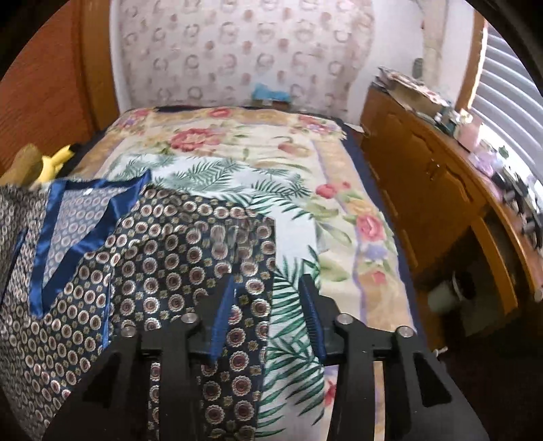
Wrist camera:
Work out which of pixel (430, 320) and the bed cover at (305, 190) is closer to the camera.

bed cover at (305, 190)

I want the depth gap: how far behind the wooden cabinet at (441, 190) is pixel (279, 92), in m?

0.770

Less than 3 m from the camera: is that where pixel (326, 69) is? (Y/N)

Y

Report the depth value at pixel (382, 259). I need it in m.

0.522

